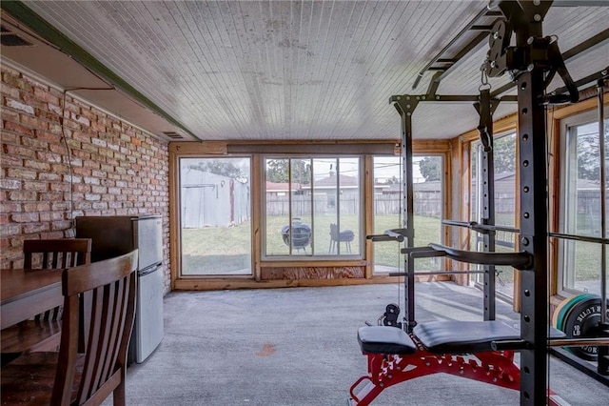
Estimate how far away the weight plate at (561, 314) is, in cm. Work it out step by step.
Edges: (567, 297), (555, 328)
Actual size ≈ 28.0 cm
Size in pixels = sqrt((567 - 555)^2 + (328 - 297)^2) = 33 px
Focal length ≈ 310 px
Distance = focal length * actual size / size in pixels = 310 * 28.0 / 33 = 263.0 cm
